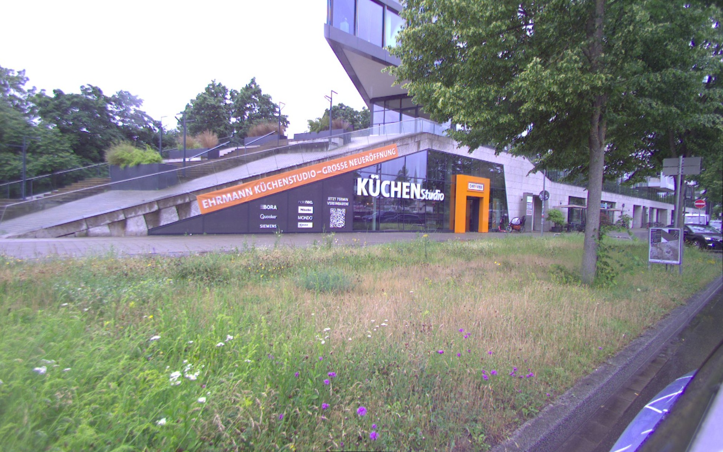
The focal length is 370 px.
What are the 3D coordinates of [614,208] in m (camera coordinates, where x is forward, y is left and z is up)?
(46.20, -31.89, 1.56)

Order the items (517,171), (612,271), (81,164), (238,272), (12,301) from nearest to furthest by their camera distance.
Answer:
(12,301) < (238,272) < (612,271) < (517,171) < (81,164)

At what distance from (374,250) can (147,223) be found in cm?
968

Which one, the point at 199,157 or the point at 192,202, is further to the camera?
the point at 199,157

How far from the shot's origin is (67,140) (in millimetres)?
33568

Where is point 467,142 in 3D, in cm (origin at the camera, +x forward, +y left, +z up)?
(996, -296, 203)

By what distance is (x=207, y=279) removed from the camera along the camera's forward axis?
5801 mm

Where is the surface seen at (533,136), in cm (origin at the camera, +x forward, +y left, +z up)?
(796, -377, 173)

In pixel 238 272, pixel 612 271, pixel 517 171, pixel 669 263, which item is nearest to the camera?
pixel 238 272

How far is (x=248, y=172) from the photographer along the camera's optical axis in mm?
17780

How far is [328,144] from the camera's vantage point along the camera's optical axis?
2231 centimetres

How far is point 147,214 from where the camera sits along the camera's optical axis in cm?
1474

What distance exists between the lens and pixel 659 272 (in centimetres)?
854

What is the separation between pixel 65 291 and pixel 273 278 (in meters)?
2.98

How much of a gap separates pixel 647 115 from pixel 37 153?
41906 mm

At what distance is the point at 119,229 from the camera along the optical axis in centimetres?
1420

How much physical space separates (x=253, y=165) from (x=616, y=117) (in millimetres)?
17255

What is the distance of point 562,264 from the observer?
9.07m

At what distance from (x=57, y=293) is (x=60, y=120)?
38.4 meters

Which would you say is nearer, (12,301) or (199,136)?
(12,301)

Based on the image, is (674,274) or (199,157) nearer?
(674,274)

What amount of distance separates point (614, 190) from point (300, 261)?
57828mm

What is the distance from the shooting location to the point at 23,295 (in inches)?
178
